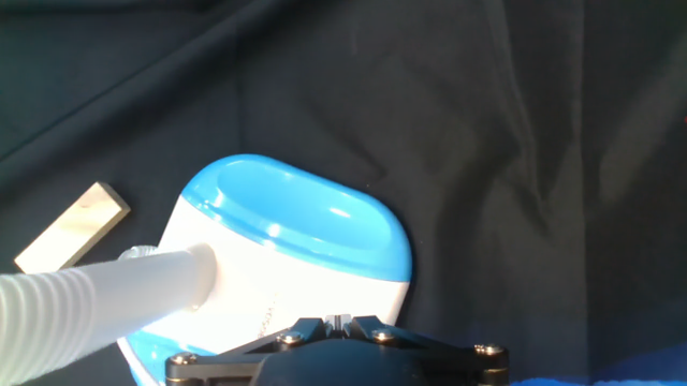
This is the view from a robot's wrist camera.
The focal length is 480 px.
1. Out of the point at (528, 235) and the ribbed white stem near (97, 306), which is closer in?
The ribbed white stem near (97, 306) sits closer.
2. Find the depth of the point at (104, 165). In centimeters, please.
It's 32.9 centimeters away.
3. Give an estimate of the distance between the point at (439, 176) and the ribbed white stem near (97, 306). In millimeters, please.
About 215 millimeters apart.
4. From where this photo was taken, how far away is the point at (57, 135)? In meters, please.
Close to 0.319 meters.
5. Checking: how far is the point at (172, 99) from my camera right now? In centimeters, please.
That's 32.5 centimeters.
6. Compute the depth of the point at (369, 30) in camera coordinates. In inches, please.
Close to 13.0 inches.
